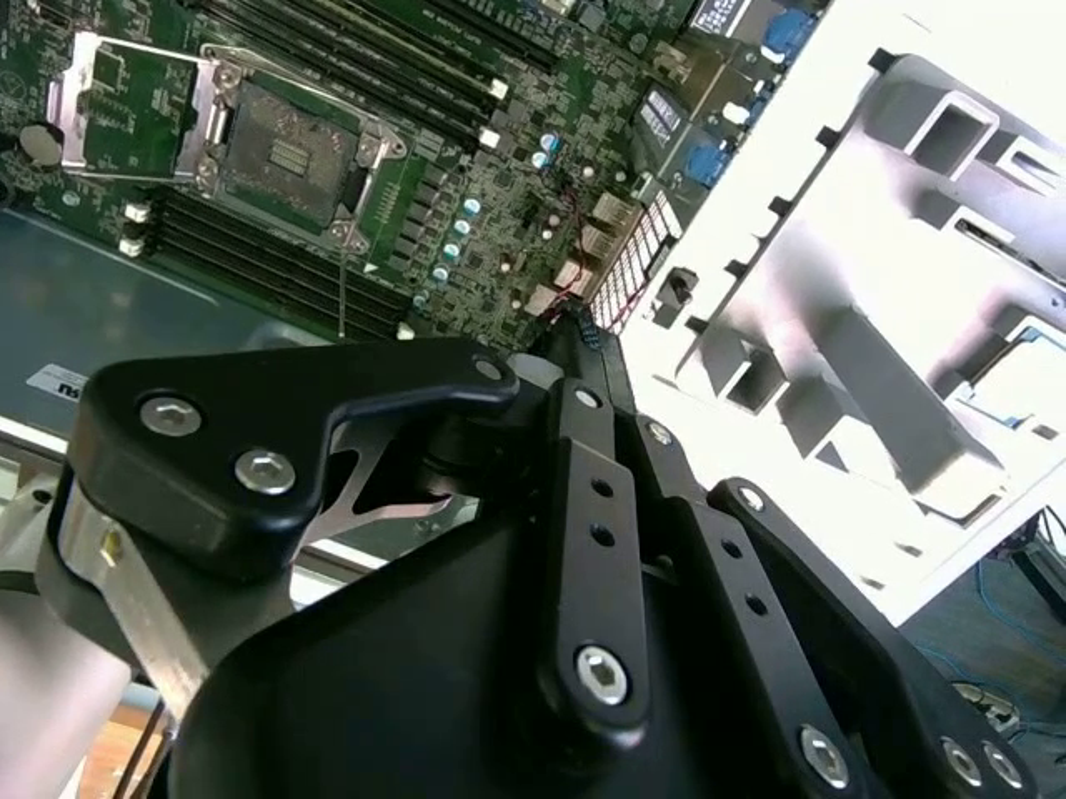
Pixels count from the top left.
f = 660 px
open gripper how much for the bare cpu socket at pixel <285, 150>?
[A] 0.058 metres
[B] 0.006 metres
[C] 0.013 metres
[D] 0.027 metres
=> [A] 0.058 metres
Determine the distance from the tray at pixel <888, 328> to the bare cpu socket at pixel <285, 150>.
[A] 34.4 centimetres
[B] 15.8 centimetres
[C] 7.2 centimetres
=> [A] 34.4 centimetres
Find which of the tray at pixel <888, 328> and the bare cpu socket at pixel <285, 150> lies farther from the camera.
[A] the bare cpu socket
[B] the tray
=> [B] the tray
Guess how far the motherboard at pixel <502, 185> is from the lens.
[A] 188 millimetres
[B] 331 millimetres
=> [B] 331 millimetres
